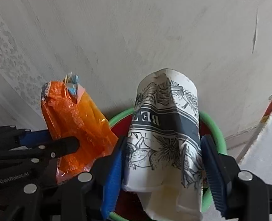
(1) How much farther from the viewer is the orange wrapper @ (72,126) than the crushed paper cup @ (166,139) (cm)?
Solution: 8.8 cm
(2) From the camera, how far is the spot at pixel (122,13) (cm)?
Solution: 26.7 cm
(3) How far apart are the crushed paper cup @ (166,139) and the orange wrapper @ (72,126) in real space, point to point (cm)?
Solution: 12.1 cm
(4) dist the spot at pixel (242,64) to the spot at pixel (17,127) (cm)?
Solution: 59.1 cm
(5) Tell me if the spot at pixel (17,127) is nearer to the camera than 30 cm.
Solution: no
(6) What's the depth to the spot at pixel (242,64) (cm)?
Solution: 37.8 cm
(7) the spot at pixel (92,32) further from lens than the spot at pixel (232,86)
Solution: no
